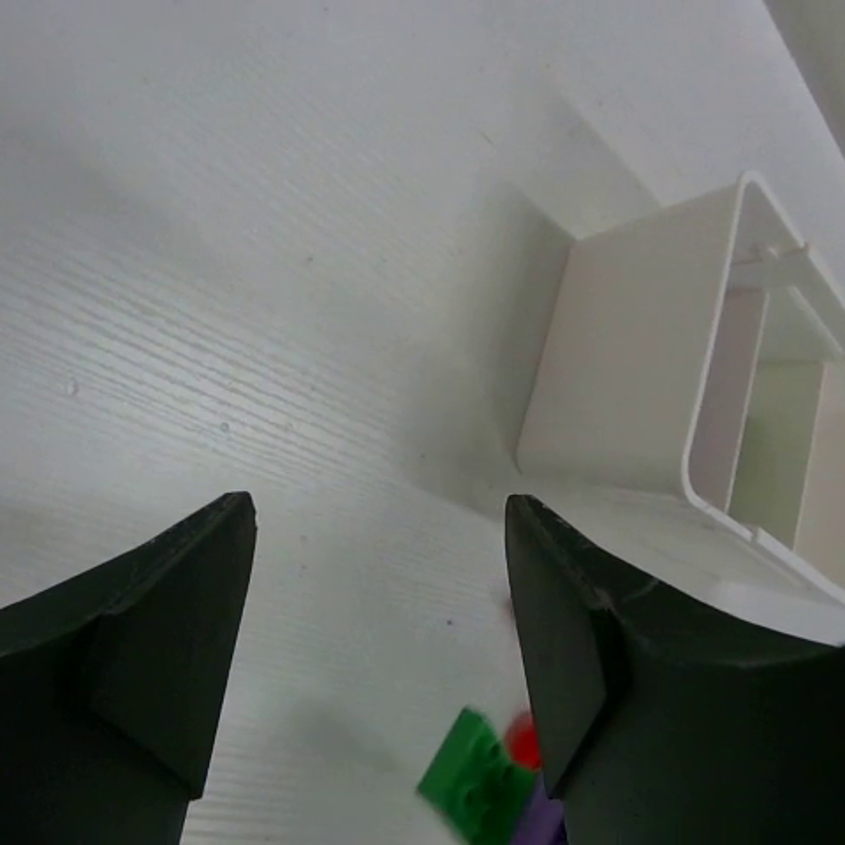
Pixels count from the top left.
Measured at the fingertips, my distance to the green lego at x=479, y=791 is 11.8 cm.
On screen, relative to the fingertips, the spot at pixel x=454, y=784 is lower.
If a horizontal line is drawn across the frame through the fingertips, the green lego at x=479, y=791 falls below it.
